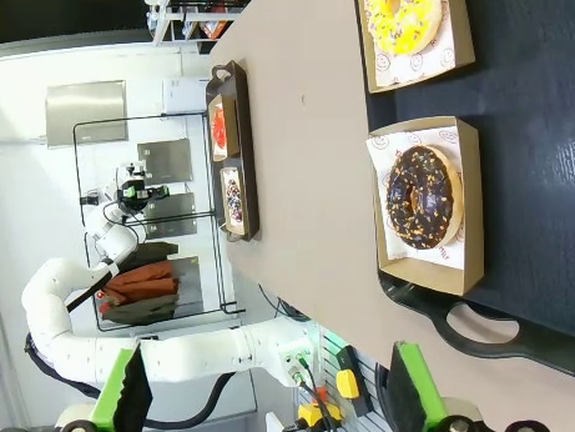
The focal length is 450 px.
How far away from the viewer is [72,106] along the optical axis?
12.681 ft

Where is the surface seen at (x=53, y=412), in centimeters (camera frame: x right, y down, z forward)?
(-240.5, 203.1, 394.1)

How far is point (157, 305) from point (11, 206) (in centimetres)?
170.3

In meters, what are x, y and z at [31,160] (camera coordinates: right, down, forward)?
(-2.383, -0.539, 3.761)

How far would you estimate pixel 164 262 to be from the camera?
13.686ft

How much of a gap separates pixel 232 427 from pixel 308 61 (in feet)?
15.433

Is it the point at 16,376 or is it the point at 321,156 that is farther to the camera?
the point at 16,376

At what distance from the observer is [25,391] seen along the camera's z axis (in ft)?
12.567

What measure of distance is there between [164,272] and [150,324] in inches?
21.82

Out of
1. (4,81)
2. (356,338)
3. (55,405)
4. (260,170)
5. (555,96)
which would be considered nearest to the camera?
(555,96)

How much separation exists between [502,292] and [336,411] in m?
0.762

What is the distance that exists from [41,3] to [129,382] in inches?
186.33

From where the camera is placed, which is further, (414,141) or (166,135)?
(166,135)

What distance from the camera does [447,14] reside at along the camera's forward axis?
33.4 cm

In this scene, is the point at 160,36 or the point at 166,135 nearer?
the point at 160,36

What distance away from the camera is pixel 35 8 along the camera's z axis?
11.874 feet

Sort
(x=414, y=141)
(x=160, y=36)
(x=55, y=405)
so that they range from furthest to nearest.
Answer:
(x=55, y=405)
(x=160, y=36)
(x=414, y=141)

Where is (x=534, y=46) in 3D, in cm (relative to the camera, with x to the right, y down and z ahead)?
(18.4, -12.6, 28.7)

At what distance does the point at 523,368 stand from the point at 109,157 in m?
4.201

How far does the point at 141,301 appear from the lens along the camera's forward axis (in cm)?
406.6

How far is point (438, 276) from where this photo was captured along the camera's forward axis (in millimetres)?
392

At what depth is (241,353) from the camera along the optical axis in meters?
1.055

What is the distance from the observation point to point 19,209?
3.746 m
